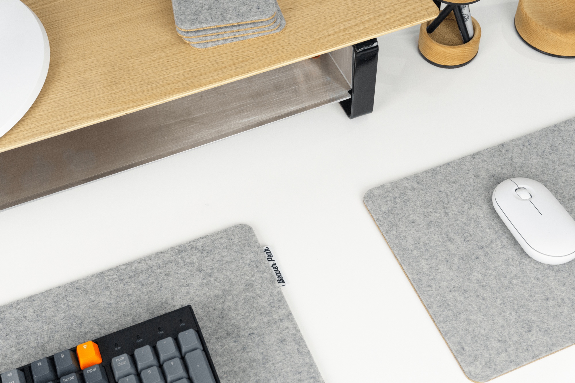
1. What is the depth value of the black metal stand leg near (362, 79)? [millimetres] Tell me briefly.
772 millimetres from the camera.
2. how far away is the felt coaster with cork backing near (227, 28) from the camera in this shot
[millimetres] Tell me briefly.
668 millimetres, roughly.
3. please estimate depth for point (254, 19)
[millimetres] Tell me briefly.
The depth is 662 millimetres.
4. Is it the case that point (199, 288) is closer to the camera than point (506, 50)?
yes
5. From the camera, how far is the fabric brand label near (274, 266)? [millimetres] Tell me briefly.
About 720 millimetres.
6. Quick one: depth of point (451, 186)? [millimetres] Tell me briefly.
Somewhere near 754 millimetres.
